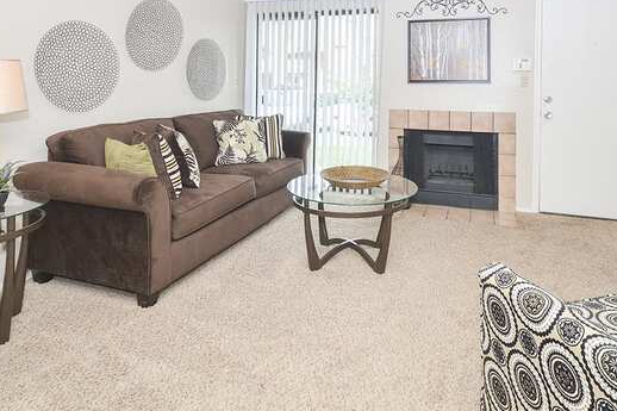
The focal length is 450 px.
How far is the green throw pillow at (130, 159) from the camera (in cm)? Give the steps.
Edges: (104, 156), (153, 163)
True span ≈ 29.5 cm
Span in the image = √((153 − 104)² + (163 − 156)²) = 49 px
Distance = focal length × true span ÷ span in the image = 450 × 29.5 ÷ 49 = 270.9 cm
